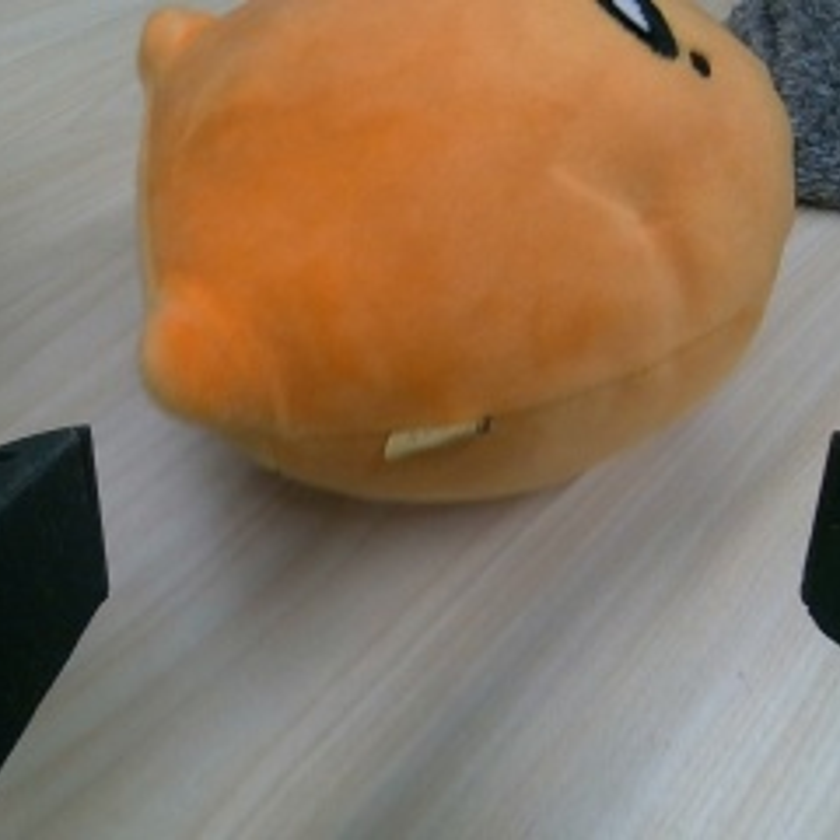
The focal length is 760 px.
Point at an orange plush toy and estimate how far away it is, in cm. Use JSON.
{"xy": [470, 183], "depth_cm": 12.7}
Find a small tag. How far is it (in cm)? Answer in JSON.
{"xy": [428, 439], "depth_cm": 14.3}
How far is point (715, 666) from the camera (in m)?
0.181
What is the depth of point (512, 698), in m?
0.174
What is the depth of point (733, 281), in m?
0.146
